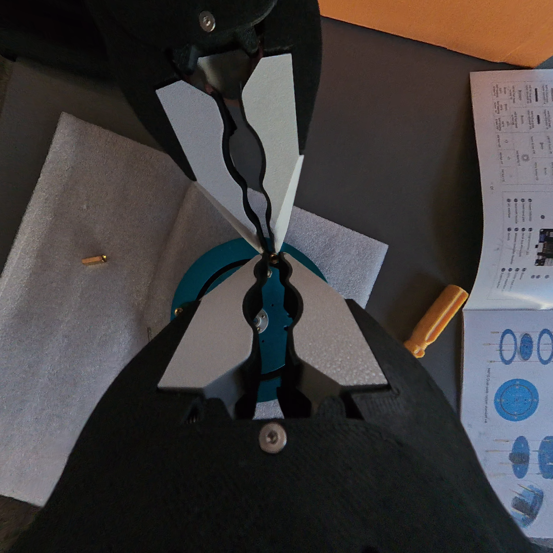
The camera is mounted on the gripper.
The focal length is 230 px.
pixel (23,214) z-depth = 18.3 centimetres.
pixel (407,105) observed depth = 19.7 centimetres.
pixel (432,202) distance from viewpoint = 20.1 centimetres.
